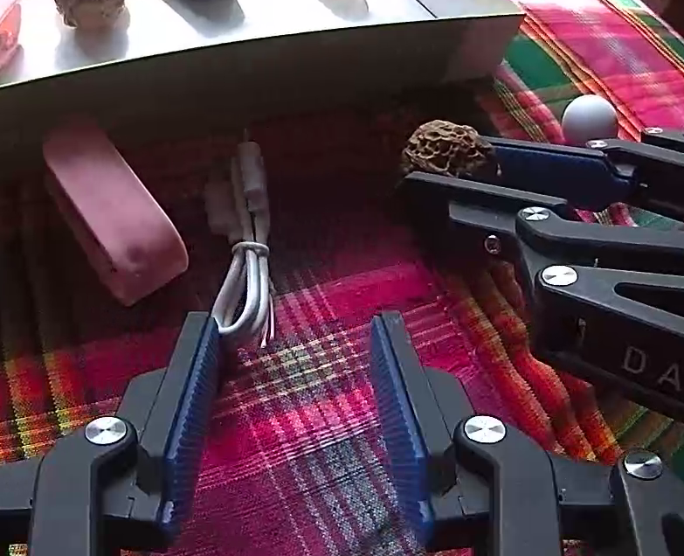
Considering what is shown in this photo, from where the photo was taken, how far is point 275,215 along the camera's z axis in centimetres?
15.6

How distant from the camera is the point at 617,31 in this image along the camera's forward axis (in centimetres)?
31.1

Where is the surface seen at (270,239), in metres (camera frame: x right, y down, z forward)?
(-0.020, -0.011, 0.151)

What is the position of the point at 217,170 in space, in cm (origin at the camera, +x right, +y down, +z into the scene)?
(-3.8, -3.2, 15.7)

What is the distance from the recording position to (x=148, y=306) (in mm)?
131

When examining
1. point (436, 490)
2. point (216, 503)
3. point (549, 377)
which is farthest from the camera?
point (549, 377)

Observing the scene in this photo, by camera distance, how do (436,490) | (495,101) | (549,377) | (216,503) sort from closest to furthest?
(436,490), (216,503), (549,377), (495,101)

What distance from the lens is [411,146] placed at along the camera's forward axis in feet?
0.529

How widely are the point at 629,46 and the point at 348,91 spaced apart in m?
0.246

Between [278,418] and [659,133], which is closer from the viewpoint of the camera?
[278,418]

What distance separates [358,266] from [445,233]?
0.027 meters

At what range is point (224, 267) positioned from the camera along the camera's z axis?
0.142m

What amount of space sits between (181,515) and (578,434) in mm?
116

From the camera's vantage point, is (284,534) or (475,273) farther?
(475,273)

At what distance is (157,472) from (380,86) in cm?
15.7

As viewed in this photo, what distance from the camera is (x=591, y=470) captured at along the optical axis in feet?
0.258

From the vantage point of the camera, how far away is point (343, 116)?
18.5 cm

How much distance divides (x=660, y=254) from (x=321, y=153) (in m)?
0.112

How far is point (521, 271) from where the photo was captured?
0.119m

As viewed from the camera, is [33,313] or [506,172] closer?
[33,313]

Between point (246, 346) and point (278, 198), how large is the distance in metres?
0.049

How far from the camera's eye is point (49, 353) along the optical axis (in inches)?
4.59

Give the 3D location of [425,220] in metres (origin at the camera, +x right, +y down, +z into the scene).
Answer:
(0.025, -0.017, 0.158)
